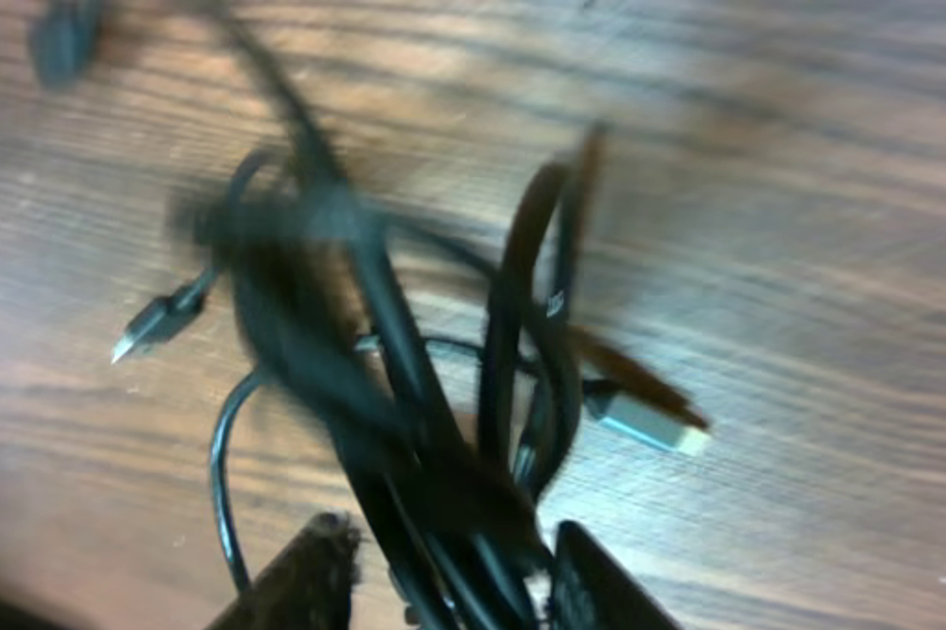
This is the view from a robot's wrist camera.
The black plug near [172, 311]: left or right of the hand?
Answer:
Left.
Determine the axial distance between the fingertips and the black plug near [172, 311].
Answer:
111 millimetres.
